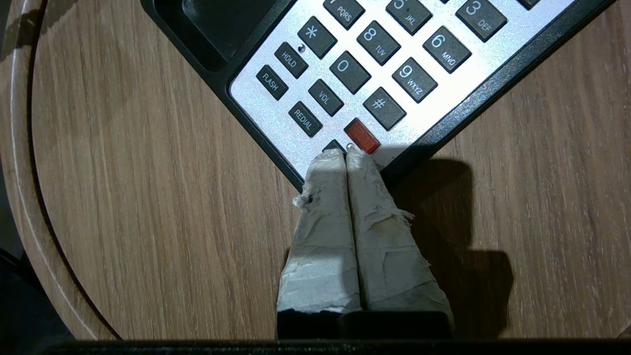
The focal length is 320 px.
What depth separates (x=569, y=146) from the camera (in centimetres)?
14.2

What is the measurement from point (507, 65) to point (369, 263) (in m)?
0.089

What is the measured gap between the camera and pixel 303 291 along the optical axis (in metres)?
0.072

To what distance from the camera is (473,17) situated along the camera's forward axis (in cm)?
11.3

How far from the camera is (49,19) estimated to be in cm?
20.5

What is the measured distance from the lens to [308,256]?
0.078 meters

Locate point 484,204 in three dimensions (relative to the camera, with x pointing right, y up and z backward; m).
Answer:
(0.080, -0.011, -0.151)

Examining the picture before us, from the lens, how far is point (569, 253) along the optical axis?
0.143 meters

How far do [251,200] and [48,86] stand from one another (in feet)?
0.545

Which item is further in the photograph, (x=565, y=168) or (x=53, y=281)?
(x=53, y=281)

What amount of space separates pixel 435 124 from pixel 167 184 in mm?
155

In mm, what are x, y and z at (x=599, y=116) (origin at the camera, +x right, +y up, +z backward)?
(126, 29, -139)

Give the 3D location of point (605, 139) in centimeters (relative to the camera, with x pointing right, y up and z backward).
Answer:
(12.8, 1.9, -13.9)

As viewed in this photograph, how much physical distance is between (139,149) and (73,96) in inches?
2.45

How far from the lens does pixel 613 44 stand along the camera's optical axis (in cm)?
13.7

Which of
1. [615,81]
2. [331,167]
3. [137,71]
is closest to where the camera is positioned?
[331,167]

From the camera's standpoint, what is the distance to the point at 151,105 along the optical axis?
0.191m

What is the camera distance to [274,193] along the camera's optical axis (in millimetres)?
172

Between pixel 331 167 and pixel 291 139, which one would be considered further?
pixel 291 139

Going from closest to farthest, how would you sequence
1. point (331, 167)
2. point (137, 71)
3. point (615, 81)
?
point (331, 167)
point (615, 81)
point (137, 71)

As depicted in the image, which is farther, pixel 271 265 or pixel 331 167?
pixel 271 265

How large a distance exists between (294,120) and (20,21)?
0.209 meters

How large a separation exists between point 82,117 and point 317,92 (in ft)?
0.556
